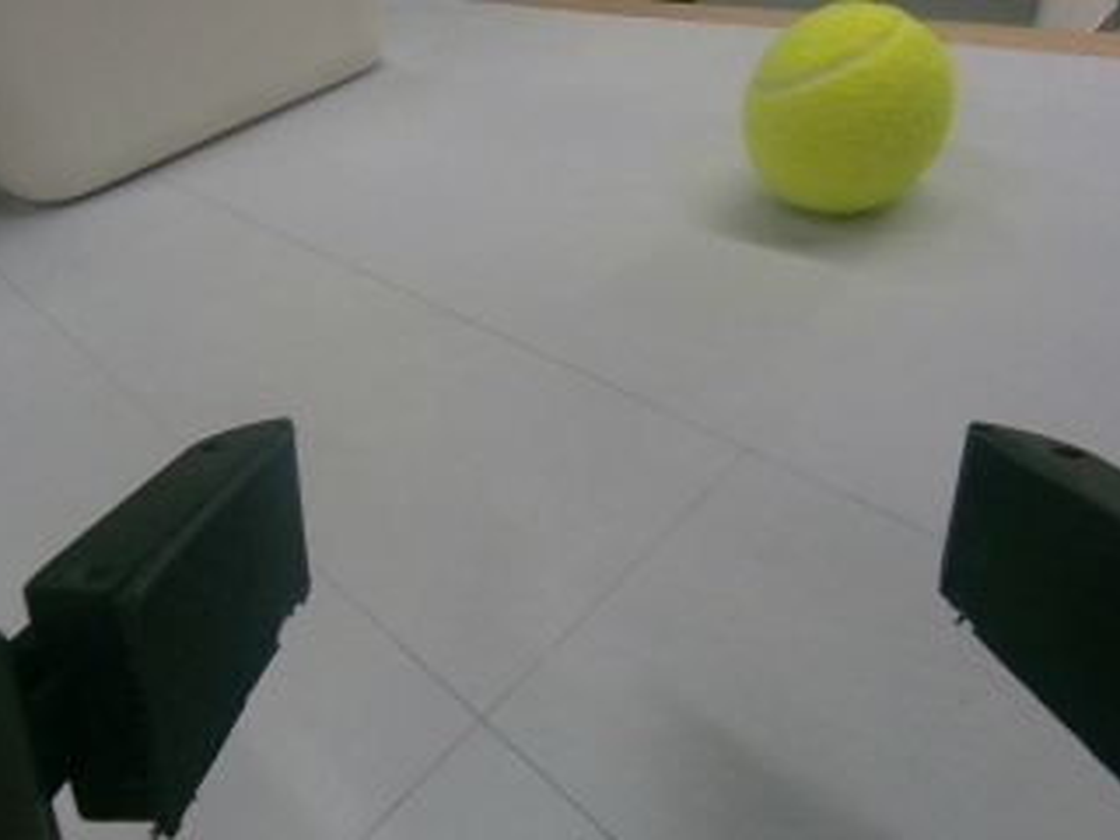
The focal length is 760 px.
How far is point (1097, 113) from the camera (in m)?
0.30
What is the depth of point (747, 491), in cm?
18.3
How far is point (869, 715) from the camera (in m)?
0.14
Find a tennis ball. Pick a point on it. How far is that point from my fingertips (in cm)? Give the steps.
Where the fingertips would meet: pixel (611, 478), depth: about 11.2 cm
Tennis ball: pixel (848, 99), depth: about 22.7 cm
Ahead = object depth - fingertip depth = 22.7 - 11.2 = 11.5 cm
Right of the fingertips: about 8.1 cm
Down from the fingertips: about -10.5 cm
Straight-line distance = sqrt(ahead^2 + right^2 + down^2) = sqrt(11.5^2 + 8.1^2 + (-10.5)^2) = 17.6 cm
